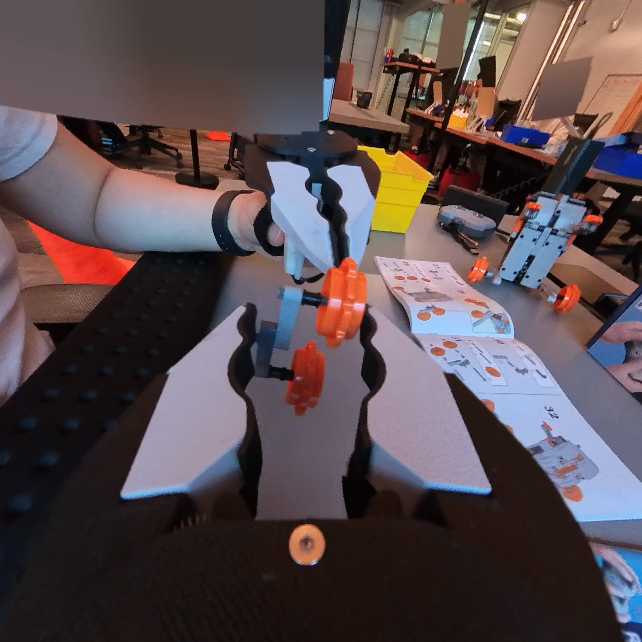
Not the pixel distance, the real one: how far is pixel (x=469, y=416) from the open instruction booklet at (x=499, y=370)?
10.2 inches

What's the z-distance of the small grey-and-orange gear assembly at (x=287, y=326) from the camera?
5.5 inches

Is the distance from the camera to pixel (x=283, y=211) greater than the distance to the open instruction booklet at (x=499, y=370)?
No

Please report the distance between the lens and pixel (x=3, y=509).
5.3 inches

Which is further off, pixel (x=469, y=416) or pixel (x=641, y=317)?
Pixel (x=641, y=317)

From the camera, how far is pixel (x=46, y=278)?
56.6 inches

Estimate the camera's range to pixel (x=130, y=625).
1.6 inches

